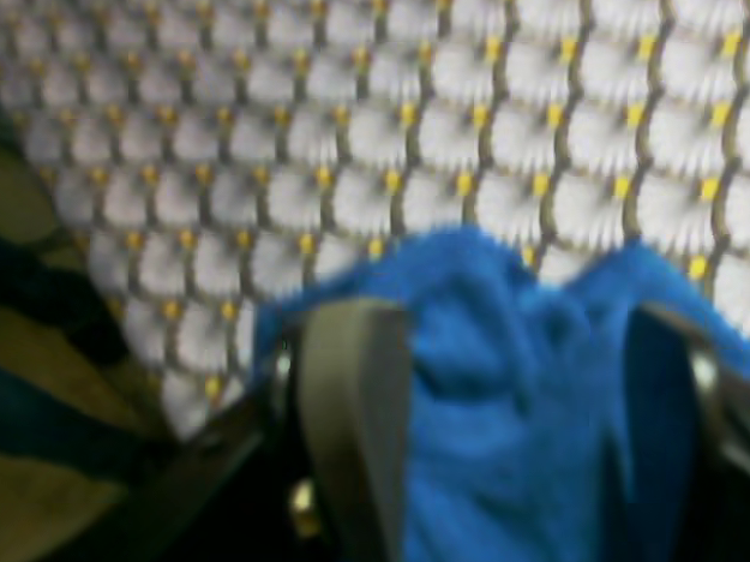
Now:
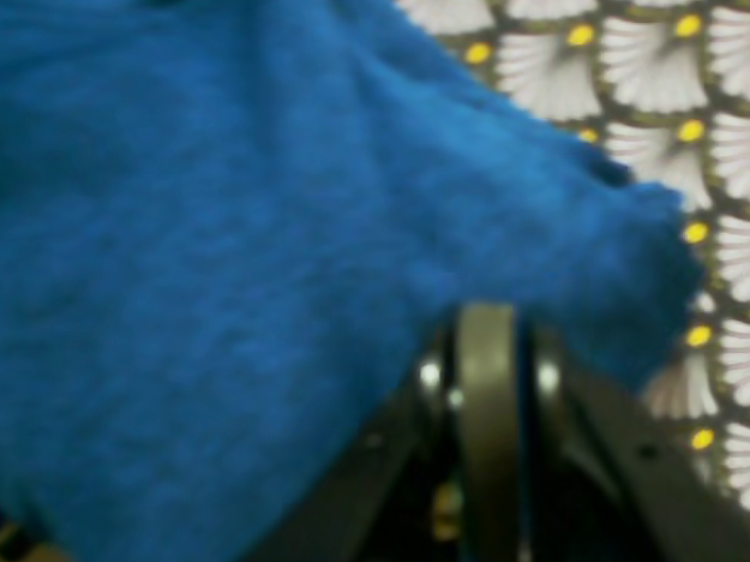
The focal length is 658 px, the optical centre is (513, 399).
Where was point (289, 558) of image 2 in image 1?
on the gripper
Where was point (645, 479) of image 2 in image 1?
on the gripper
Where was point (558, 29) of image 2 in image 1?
out of view
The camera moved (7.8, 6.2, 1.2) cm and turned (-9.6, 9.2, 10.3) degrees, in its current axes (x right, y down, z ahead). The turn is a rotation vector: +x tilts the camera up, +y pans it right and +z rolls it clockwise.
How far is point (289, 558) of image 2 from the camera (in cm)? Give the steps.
Match in image 1: it moves with the camera, so can't triangulate
Estimated depth ≈ 6.8 cm
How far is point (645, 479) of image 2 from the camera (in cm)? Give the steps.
Match in image 1: it moves with the camera, so can't triangulate
Estimated depth ≈ 7.9 cm
